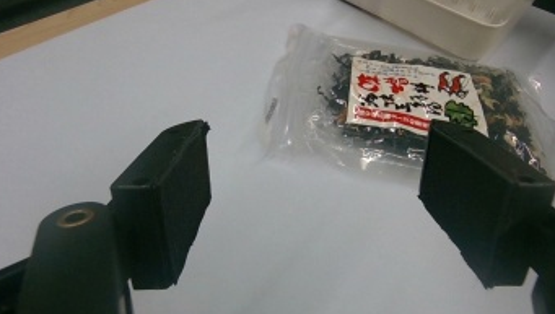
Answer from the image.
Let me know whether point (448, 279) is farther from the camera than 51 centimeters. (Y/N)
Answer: N
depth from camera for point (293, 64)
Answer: 36.5 centimeters
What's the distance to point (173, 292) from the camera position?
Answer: 22.0 centimeters
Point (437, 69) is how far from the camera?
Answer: 35.1 centimeters
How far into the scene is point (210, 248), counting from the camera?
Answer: 24.1 centimeters
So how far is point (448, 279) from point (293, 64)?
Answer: 24.3 centimeters
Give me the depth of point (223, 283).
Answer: 22.6 centimeters
